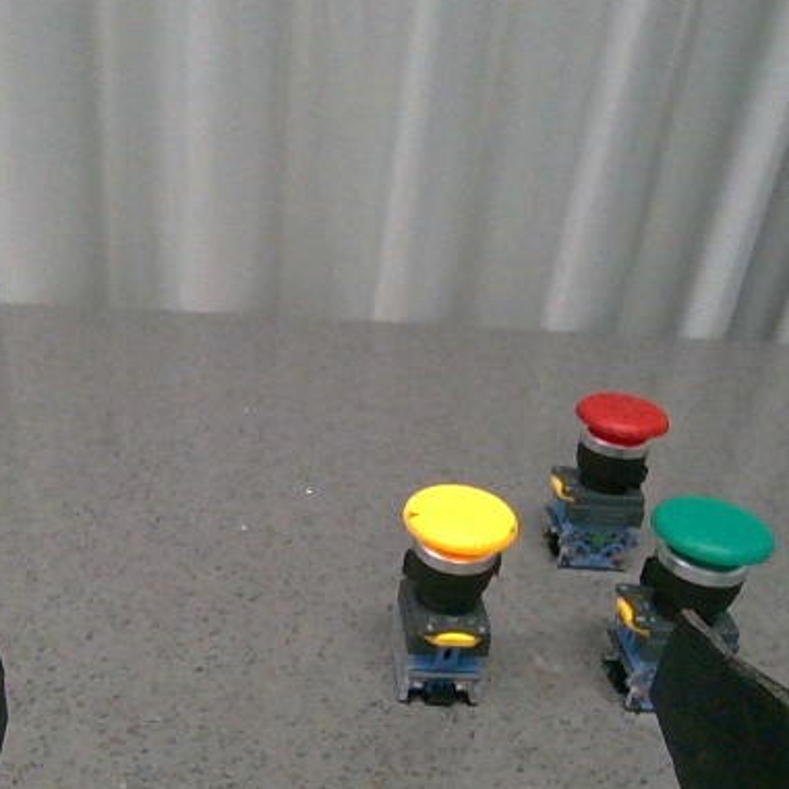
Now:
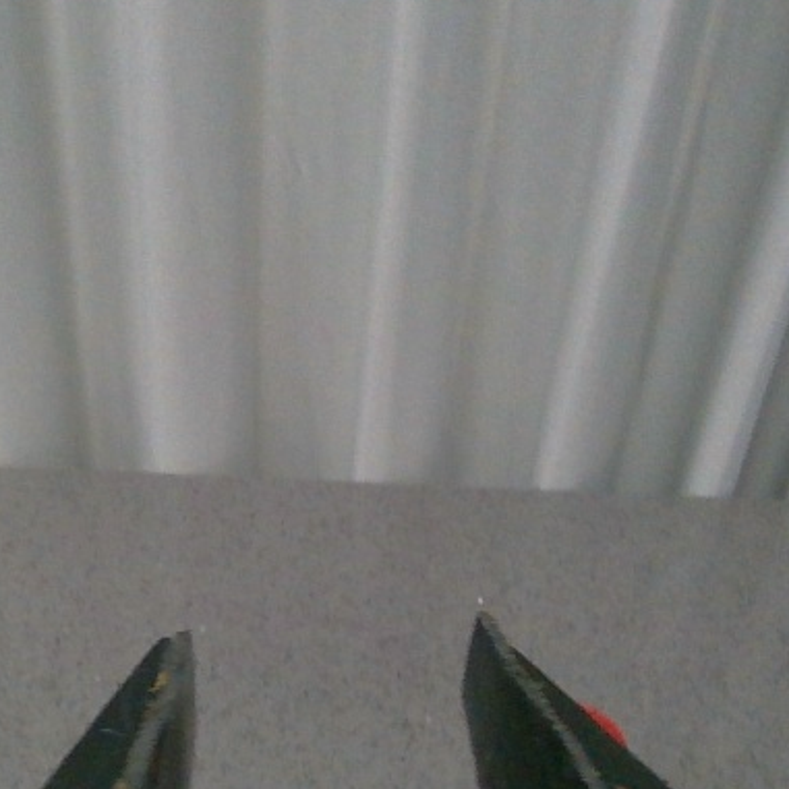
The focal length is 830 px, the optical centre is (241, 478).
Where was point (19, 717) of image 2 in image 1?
[78, 469]
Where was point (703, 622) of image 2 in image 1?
[706, 418]
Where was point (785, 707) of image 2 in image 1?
[786, 471]
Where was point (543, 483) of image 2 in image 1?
[550, 325]
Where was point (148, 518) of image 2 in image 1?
[178, 344]
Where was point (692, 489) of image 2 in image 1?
[688, 332]
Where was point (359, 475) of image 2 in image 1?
[378, 316]
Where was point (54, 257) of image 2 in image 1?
[91, 89]
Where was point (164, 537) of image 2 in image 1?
[196, 356]
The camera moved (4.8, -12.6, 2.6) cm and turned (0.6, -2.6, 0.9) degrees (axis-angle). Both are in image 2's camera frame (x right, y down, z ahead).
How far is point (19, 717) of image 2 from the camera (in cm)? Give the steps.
Match in image 1: (78, 469)
Lens distortion: small
Without the rotation = (78, 469) rotated by (-0.6, 2.6, -0.9) degrees = (117, 480)
Shift in y = 480 − 717 = -237 px
Pixels from centre = 480 − 478 = 2 px
Depth = (focal length × move down − pixels from centre × move ahead) / shift = (830 × (-12.6) − 2 × 2.6) / (-237) = (-10458 − 5.2) / (-237) = -10463.2 / (-237) = 44.1 cm
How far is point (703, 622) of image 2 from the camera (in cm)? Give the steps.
Match in image 1: (706, 418)
Lens distortion: small
Without the rotation = (706, 418) rotated by (-0.6, 2.6, -0.9) degrees = (755, 417)
Shift in y = 417 − 622 = -205 px
Pixels from centre = 417 − 478 = -61 px
Depth = (focal length × move down − pixels from centre × move ahead) / shift = (830 × (-12.6) − (-61) × 2.6) / (-205) = (-10458 − (-158.6)) / (-205) = -10299.4 / (-205) = 50.2 cm
